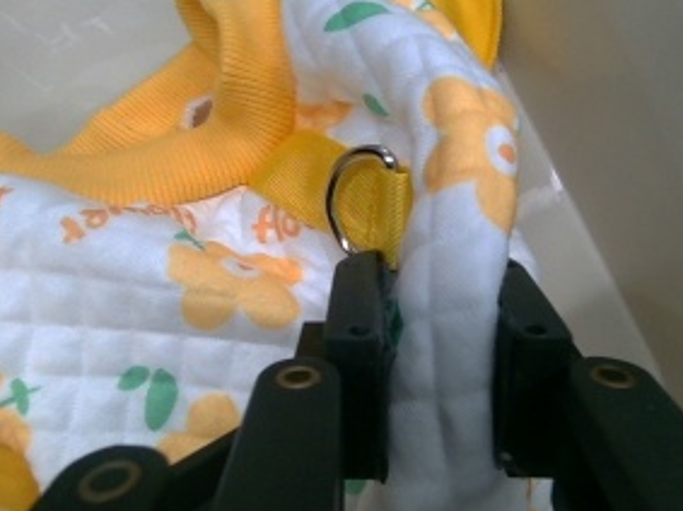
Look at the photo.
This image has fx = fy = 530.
Along the camera's viewing axis, pixel column 520, row 297 is 0.083 m out.
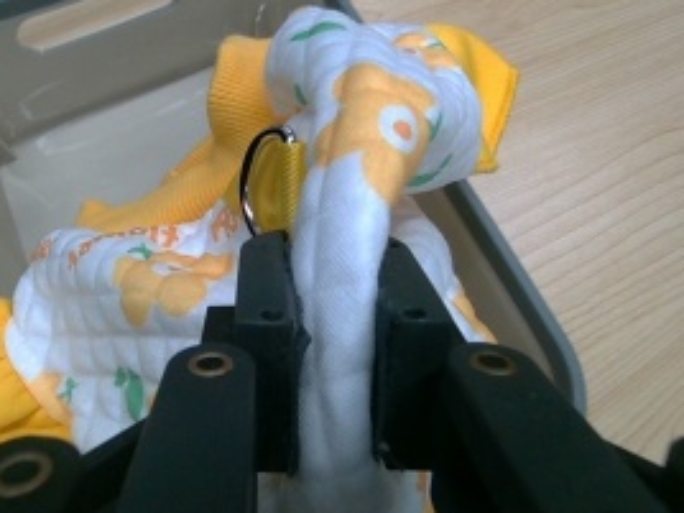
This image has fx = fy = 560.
Along the camera's viewing axis, pixel column 251, row 389 is 0.067 m out.
